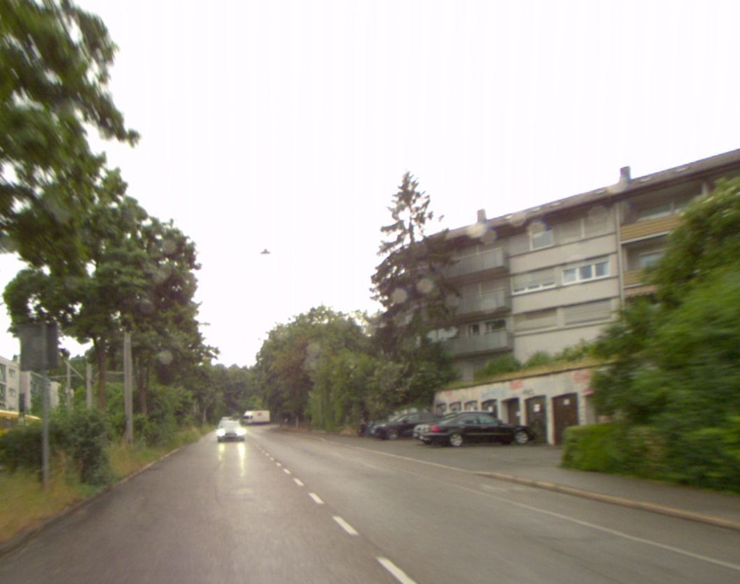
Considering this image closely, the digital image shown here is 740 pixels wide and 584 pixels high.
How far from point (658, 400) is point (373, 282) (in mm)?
34458

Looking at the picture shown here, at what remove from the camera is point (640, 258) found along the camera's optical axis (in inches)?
1799

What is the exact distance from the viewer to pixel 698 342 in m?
12.6

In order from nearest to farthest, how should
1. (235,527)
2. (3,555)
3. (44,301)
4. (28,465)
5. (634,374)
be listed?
(3,555)
(235,527)
(28,465)
(634,374)
(44,301)

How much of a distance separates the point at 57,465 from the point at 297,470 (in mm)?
9186

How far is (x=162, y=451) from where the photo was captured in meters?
25.7

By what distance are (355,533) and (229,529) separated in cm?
194

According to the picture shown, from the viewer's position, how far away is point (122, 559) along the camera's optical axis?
6.71 meters

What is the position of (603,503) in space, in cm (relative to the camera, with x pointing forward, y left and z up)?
(1169, -399, -375)

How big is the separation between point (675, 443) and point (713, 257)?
16.2 m

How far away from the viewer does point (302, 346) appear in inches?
2866

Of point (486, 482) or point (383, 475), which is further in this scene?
point (383, 475)

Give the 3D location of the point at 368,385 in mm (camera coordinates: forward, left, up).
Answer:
(45863, 367, -6670)

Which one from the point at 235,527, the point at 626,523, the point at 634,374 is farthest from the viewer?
the point at 634,374

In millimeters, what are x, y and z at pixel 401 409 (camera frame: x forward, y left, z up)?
(43681, -1881, -7977)

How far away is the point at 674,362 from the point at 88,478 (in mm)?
12055

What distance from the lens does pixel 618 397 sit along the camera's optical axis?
49.4ft

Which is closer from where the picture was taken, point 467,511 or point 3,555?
point 3,555

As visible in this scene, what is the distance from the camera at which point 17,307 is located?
16.1m

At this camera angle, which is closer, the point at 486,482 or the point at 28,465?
the point at 28,465

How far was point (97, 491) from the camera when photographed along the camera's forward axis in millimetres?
11905

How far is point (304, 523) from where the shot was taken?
9478mm

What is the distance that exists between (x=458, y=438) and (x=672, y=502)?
56.2 ft
